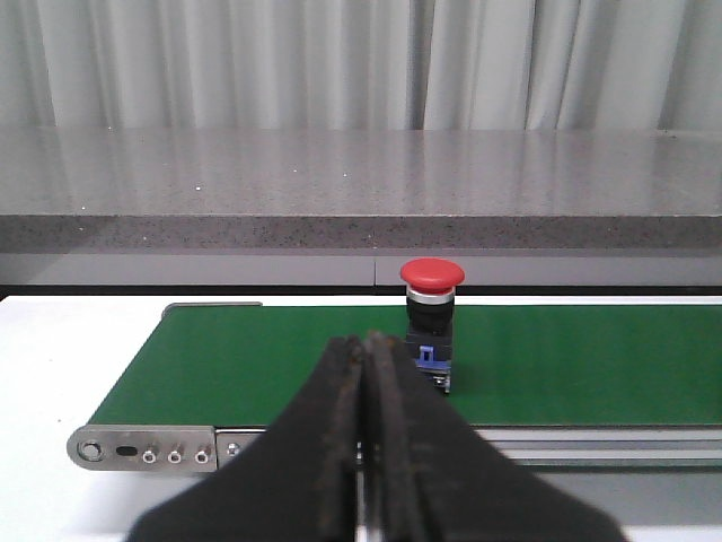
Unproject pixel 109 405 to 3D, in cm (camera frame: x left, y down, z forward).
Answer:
(14.7, 9.3, 32.6)

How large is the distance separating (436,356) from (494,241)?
0.933 feet

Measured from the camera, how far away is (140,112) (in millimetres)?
1024

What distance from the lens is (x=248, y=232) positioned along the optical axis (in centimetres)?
59.6

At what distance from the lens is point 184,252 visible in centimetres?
61.1

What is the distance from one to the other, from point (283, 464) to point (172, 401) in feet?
0.942

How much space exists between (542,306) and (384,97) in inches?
26.10

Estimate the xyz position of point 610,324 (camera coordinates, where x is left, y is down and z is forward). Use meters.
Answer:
(-0.186, 0.059, 0.417)

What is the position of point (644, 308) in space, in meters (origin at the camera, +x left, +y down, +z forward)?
(-0.224, 0.050, 0.442)

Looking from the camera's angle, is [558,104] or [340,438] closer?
[340,438]

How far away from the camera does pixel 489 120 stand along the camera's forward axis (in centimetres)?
101.3

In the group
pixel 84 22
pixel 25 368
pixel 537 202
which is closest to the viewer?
pixel 25 368

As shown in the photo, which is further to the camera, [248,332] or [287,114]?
[287,114]

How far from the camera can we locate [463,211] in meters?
0.593

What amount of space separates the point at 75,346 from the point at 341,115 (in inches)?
25.85

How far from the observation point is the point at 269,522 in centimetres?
5.8

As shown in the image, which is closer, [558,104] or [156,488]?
[156,488]

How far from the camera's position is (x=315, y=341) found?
1.307 ft

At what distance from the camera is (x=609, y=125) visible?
1015mm

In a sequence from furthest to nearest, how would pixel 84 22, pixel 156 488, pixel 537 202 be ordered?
pixel 84 22, pixel 537 202, pixel 156 488

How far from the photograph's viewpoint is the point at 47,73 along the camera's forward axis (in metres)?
1.003

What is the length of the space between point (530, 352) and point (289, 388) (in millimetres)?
165

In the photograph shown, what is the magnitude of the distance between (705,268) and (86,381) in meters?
0.634
